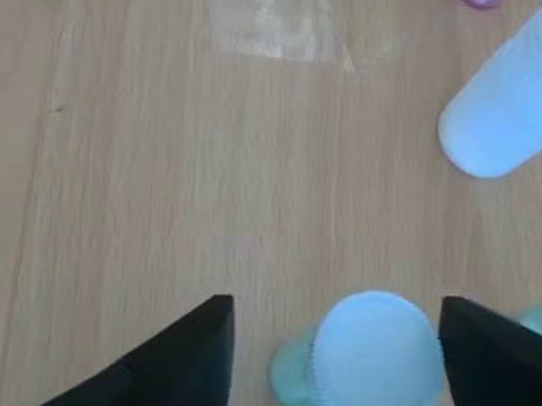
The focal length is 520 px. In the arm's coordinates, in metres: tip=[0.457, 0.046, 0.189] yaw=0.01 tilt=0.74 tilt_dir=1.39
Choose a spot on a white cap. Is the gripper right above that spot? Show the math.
White cap: at (373, 360)
Going straight down, the gripper lands at: (339, 330)
Error right in the image ≈ 0.003 m
Error up in the image ≈ -0.008 m
Image right, in the arm's axes = (cos(yaw), sin(yaw)) = (cos(0.01), sin(0.01)) = (1.000, 0.010)
Image up, in the arm's axes = (-sin(yaw), cos(yaw)) = (-0.010, 1.000)
Move = error right × image right + error up × image up = 0.003 × (1.000, 0.010) + (-0.008) × (-0.010, 1.000) = (0.003, -0.008) m
New position = tip + move = (0.457, 0.046) + (0.003, -0.008) = (0.460, 0.038) m
Length of the move = √(0.003² + (-0.008)²) = 0.009 m
Lined up (within 0.02 m)? 0.009 < 0.02, so yes
